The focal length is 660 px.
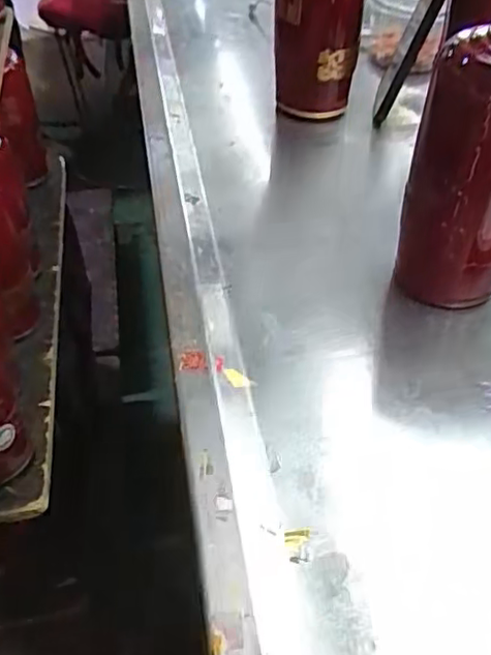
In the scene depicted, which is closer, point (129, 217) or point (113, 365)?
point (113, 365)

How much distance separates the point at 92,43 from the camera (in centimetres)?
181.7

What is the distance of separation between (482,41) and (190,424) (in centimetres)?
28.6

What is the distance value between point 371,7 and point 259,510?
70.3 cm

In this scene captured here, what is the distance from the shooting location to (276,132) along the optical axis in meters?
0.72

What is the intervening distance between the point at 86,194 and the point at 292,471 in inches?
56.52

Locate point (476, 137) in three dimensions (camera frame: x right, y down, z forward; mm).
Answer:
(134, -110, 388)

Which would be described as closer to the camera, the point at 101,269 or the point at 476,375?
the point at 476,375

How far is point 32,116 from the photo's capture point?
3.032ft

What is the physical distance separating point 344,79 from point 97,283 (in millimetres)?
870

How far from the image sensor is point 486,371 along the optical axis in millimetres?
429

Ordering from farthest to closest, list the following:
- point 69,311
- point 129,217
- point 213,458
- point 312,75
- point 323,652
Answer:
1. point 129,217
2. point 69,311
3. point 312,75
4. point 213,458
5. point 323,652

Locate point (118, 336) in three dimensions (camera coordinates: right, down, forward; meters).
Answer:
(-0.265, 0.021, 1.390)

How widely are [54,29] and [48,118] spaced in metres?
0.49

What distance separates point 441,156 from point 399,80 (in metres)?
0.30

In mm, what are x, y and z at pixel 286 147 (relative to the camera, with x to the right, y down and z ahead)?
(45, -190, 719)

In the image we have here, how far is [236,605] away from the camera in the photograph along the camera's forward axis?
0.30 m

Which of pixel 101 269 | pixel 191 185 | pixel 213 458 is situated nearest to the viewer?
pixel 213 458

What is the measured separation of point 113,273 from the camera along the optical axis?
1.49 meters

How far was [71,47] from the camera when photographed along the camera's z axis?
1839mm

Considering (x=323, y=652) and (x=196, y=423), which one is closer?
(x=323, y=652)

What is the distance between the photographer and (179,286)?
49.8cm

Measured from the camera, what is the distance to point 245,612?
0.982 feet
